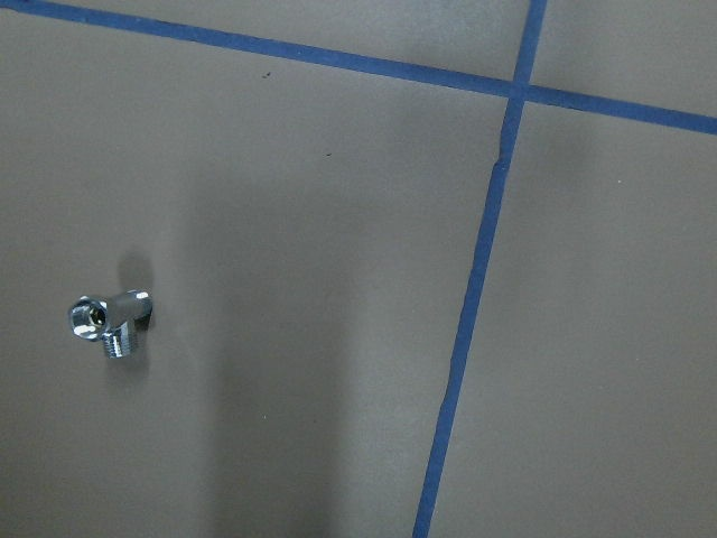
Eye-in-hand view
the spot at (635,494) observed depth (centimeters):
33.7
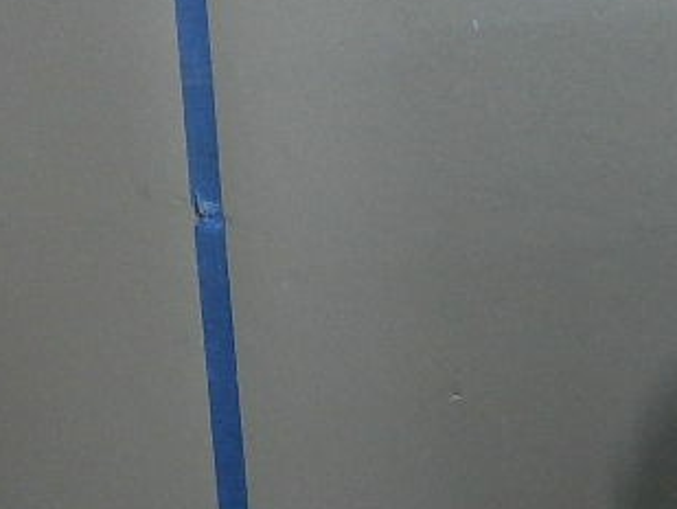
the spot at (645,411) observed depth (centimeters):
35.8
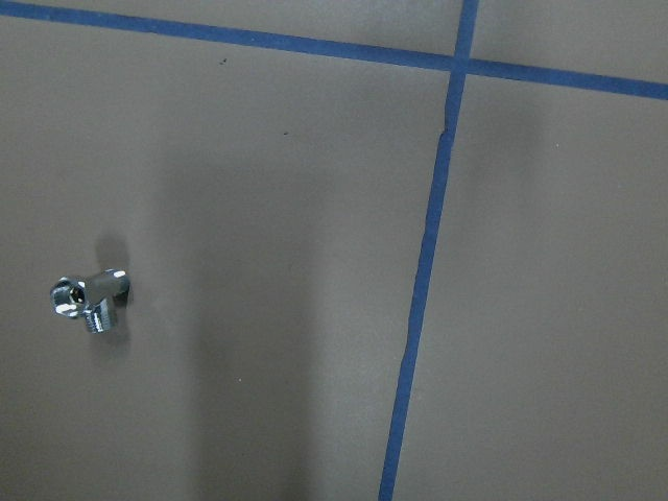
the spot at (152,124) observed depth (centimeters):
34.1
